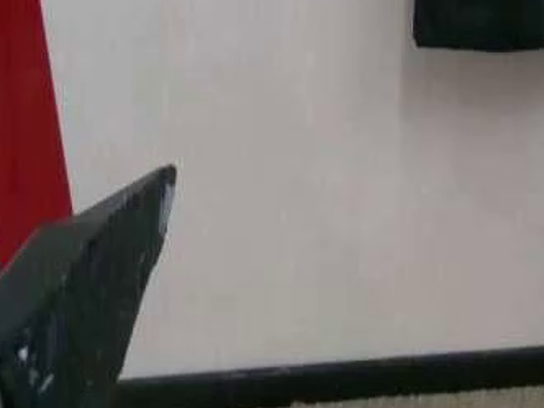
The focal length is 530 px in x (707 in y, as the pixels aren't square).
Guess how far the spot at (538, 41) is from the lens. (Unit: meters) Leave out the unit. 0.531
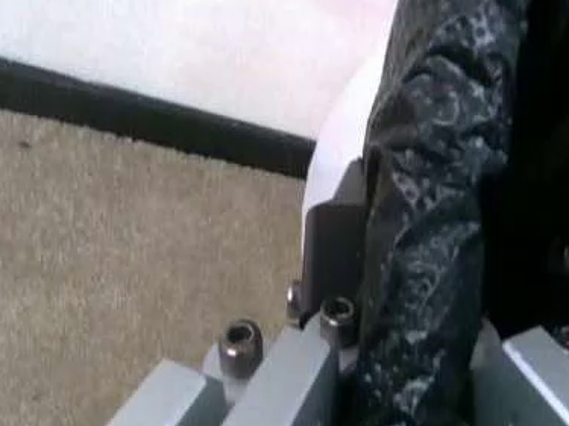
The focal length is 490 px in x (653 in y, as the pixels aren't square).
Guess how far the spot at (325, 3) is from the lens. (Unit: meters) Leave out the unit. 0.482
